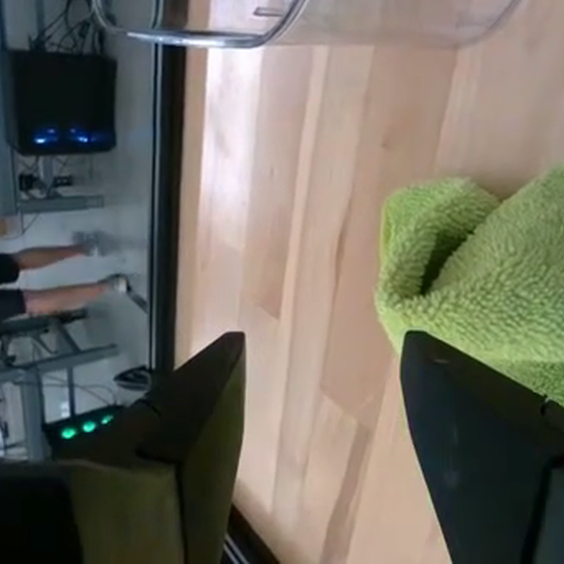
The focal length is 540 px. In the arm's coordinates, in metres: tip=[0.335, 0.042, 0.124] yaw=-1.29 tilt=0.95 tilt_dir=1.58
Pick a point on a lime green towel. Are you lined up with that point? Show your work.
Lime green towel: at (517, 267)
Spot straight below the gripper: (494, 323)
Gap right in the image: about 0.000 m
Gap up in the image: about 0.014 m
Image right, in the arm's axes = (cos(yaw), sin(yaw)) = (cos(-1.29), sin(-1.29)) = (0.277, -0.961)
Image up, in the arm's axes = (-sin(yaw), cos(yaw)) = (0.961, 0.277)
Move = gap right * image right + gap up * image up = 0.000 * (0.277, -0.961) + 0.014 * (0.961, 0.277) = (0.013, 0.004) m
Goal = tip + move = (0.335, 0.042) + (0.013, 0.004) = (0.348, 0.046) m
Distance to move = sqrt(0.013^2 + 0.004^2) = 0.014 m
Lined up (within 0.02 m)? 0.014 < 0.02, so yes
